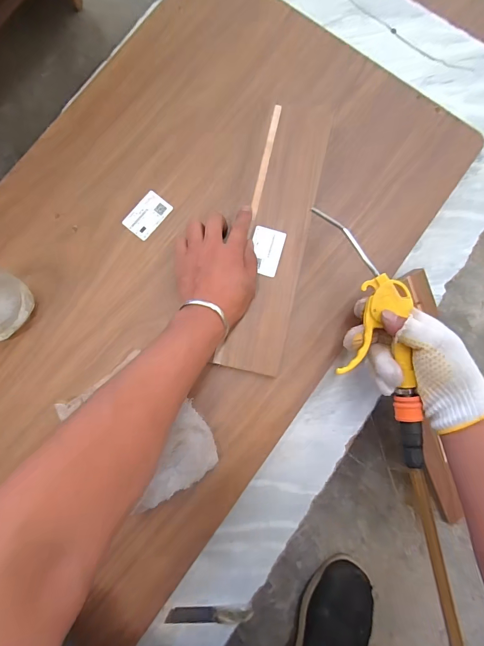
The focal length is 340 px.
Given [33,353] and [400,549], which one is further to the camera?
[400,549]

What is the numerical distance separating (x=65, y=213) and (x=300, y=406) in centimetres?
40.1

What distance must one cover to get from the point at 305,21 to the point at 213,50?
5.68 inches

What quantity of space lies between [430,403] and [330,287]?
0.585ft

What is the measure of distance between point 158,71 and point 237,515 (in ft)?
2.023

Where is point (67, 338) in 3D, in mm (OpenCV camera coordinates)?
(-225, 20, 440)

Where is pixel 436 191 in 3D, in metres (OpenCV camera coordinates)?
(0.265, -0.179, 0.465)

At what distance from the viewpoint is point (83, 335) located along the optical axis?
442mm

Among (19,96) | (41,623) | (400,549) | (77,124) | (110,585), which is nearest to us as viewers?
(41,623)

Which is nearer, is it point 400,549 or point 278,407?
point 278,407

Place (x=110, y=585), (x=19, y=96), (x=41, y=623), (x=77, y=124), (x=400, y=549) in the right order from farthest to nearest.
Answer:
(x=19, y=96) → (x=400, y=549) → (x=77, y=124) → (x=110, y=585) → (x=41, y=623)

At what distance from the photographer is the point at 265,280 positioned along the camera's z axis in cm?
43.4

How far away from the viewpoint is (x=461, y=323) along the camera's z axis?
587 millimetres

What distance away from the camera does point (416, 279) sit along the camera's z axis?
436mm

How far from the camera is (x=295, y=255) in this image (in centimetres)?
43.9

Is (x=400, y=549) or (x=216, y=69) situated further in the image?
(x=400, y=549)

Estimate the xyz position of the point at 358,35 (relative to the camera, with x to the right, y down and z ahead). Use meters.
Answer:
(0.171, -0.422, 0.501)

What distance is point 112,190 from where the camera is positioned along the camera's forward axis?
46.1 centimetres

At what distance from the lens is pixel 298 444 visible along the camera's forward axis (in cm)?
44.6

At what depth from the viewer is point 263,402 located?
431mm

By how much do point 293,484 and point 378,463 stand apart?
193mm

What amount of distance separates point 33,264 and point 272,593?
1.952 feet

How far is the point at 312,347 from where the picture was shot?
43.9 cm
